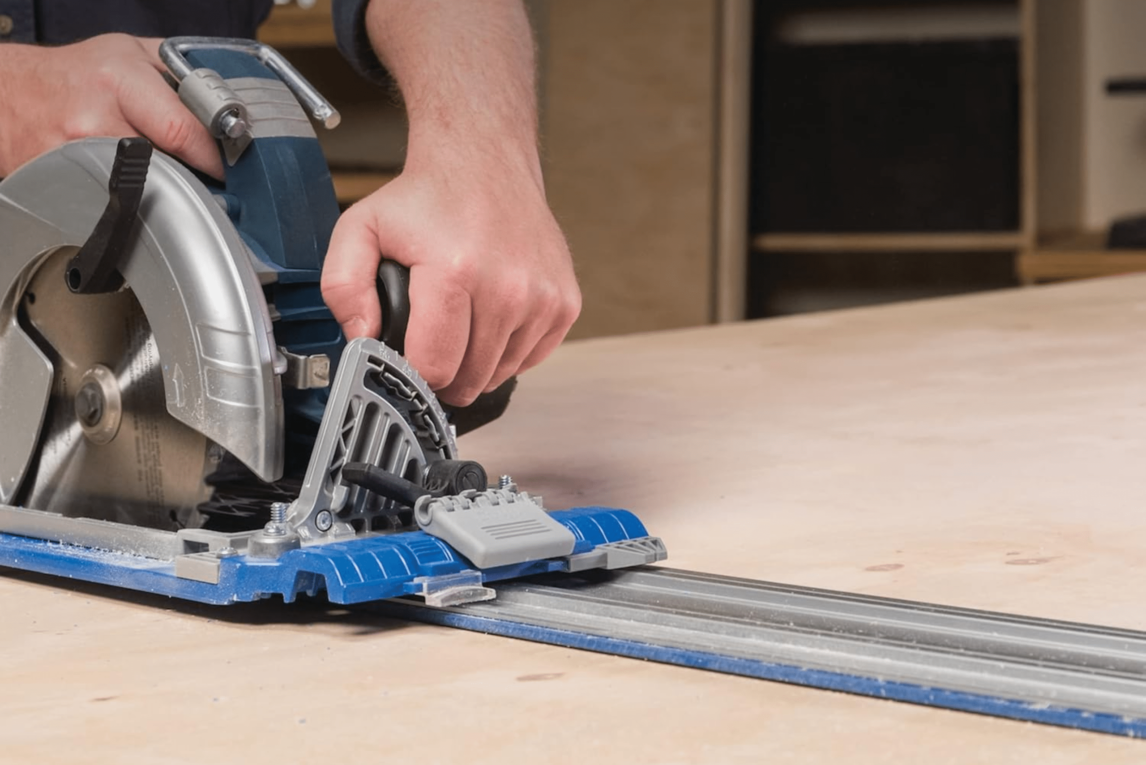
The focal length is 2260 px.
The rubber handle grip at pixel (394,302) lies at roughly 87.7 cm from the camera.
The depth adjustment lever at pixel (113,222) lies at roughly 86.3 cm from the camera.
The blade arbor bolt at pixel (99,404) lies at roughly 91.7 cm from the camera.
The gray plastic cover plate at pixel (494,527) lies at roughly 83.4 cm from the camera.
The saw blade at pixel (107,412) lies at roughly 91.6 cm from the camera.
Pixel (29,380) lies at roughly 93.2 cm from the camera.
